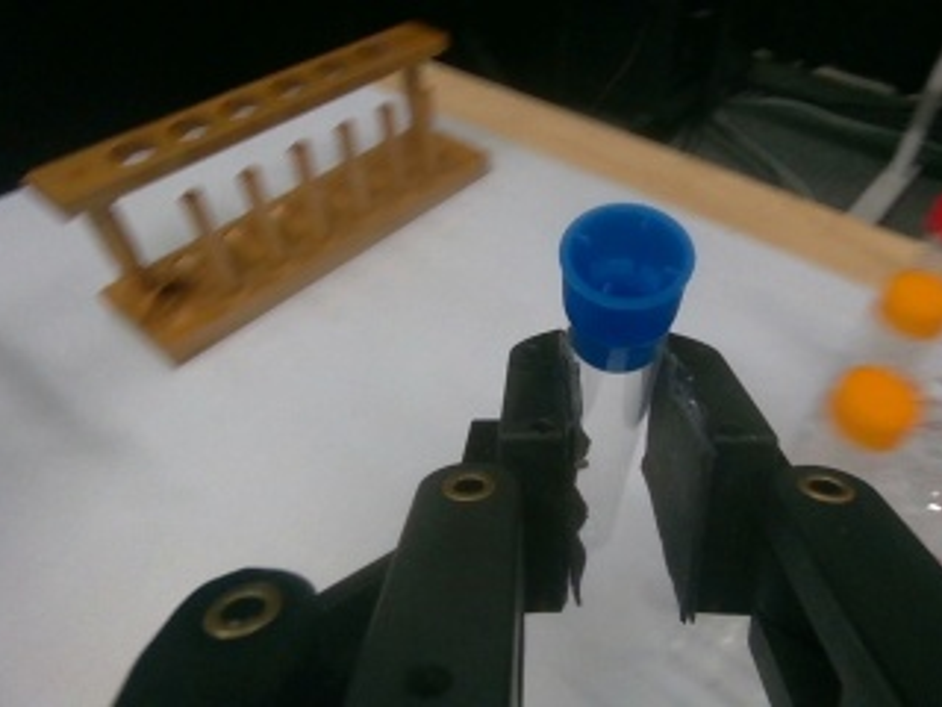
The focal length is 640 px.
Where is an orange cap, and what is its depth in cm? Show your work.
Location: (875, 399)
Edge pixels: (856, 443), (891, 372)
Span in pixels = √((891 - 856)² + (443 - 372)²) = 79 px
Actual span ≈ 2.1 cm
Depth = focal length · actual span / span in pixels = 640 · 2.1 / 79 = 17.0 cm
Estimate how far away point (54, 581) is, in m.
0.25
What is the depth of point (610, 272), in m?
0.07
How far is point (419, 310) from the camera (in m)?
0.35
